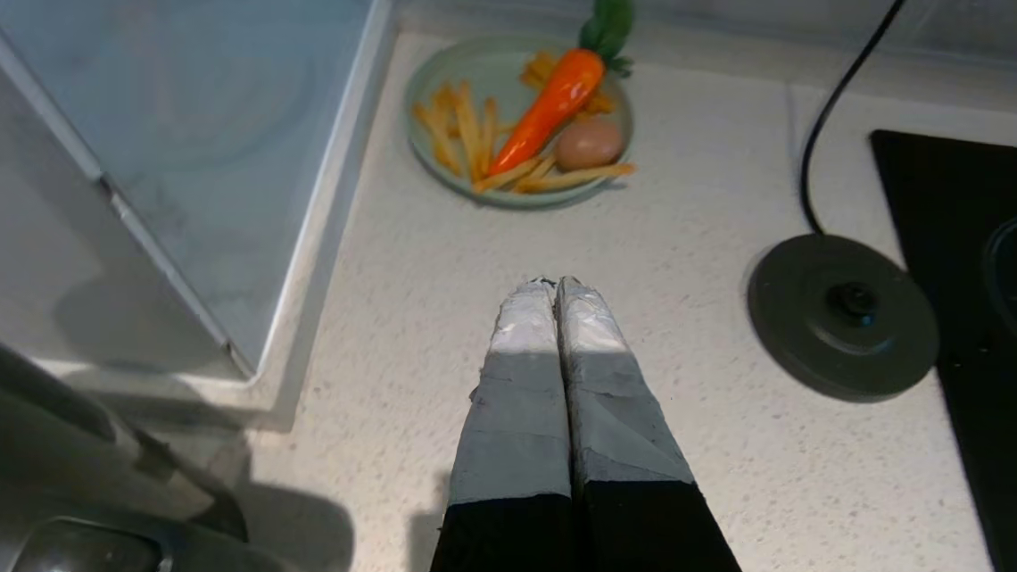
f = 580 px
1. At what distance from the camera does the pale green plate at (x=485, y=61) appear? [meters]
0.54 meters
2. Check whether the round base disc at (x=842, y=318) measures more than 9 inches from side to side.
no
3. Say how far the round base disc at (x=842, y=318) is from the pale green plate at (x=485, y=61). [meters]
0.38 meters
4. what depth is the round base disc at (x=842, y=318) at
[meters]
0.43 meters
